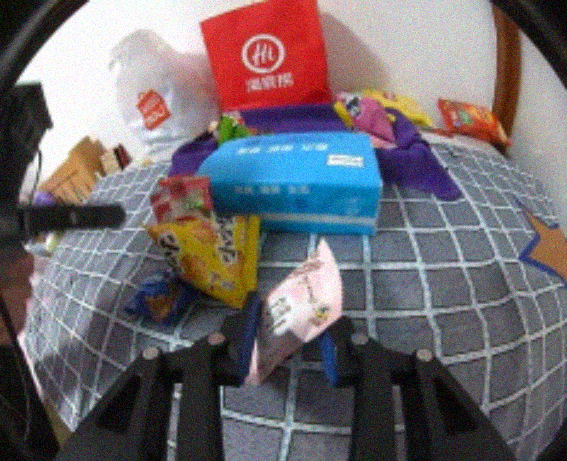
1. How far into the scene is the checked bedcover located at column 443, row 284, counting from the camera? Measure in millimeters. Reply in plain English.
The depth is 129mm.
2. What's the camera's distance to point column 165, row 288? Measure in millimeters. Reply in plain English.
Roughly 144mm from the viewpoint.
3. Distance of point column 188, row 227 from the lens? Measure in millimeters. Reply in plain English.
Point column 188, row 227 sits about 130mm away.
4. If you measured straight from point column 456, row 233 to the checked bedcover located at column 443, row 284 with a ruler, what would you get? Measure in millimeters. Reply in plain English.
That's roughly 59mm.
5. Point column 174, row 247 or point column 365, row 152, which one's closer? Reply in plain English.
Going with point column 174, row 247.
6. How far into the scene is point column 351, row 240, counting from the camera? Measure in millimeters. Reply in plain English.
Roughly 169mm from the viewpoint.
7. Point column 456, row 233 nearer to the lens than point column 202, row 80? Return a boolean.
true
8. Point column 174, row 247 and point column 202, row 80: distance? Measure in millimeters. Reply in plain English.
My estimate is 467mm.
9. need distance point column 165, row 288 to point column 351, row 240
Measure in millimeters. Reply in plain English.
I'd say 150mm.
